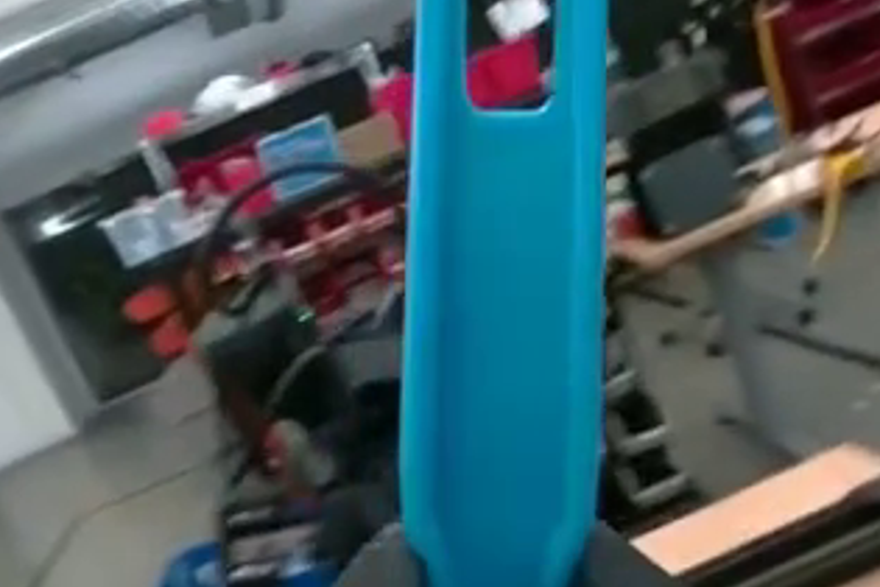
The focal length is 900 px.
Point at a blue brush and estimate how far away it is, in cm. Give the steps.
Location: (504, 177)
Opposite edges: (406, 394), (599, 398)
Apparent size = √((599 - 406)² + (398 - 394)²) = 193 px
Actual size ≈ 1.9 cm
Depth = focal length · actual size / apparent size = 900 · 1.9 / 193 = 8.9 cm
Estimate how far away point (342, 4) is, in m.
4.88
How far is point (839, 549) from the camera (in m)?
0.66
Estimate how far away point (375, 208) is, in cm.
215.5
